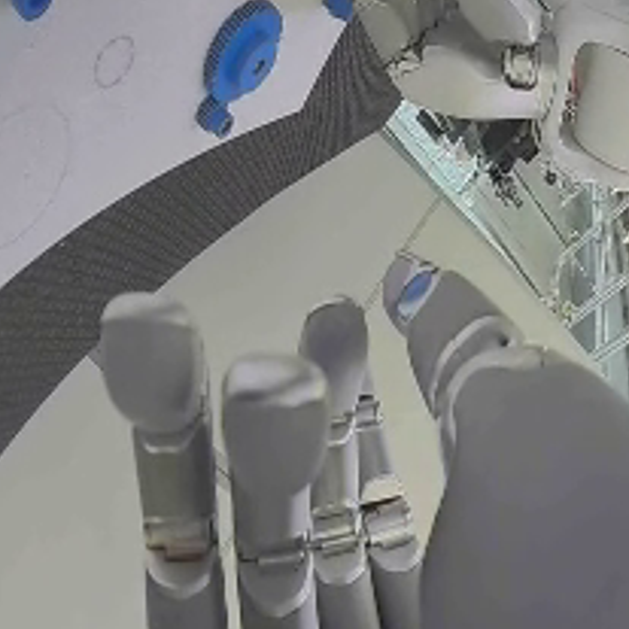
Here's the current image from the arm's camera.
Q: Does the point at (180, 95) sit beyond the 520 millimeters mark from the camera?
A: no
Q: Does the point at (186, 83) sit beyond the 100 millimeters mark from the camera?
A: yes
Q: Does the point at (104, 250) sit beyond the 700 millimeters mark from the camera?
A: no
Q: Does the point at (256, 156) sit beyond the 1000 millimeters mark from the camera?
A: no
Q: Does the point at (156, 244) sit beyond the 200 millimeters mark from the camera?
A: yes
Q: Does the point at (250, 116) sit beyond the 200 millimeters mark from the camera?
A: yes
